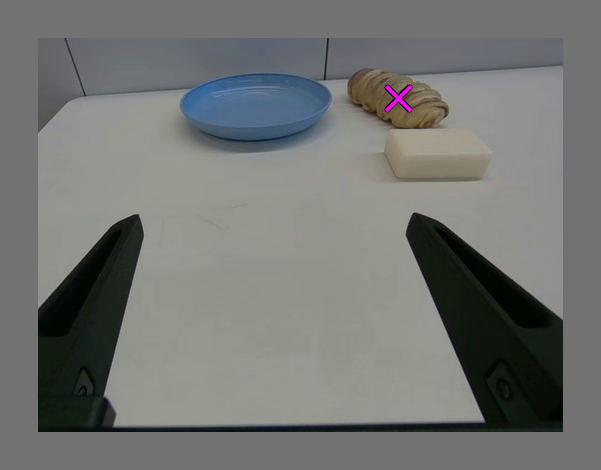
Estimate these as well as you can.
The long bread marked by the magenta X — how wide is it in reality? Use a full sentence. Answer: From the image, the width of the long bread marked by the magenta X is estimated at 2.4 inches.
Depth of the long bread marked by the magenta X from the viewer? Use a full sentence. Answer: Judging by eye, the long bread marked by the magenta X is 16.7 inches from the camera.
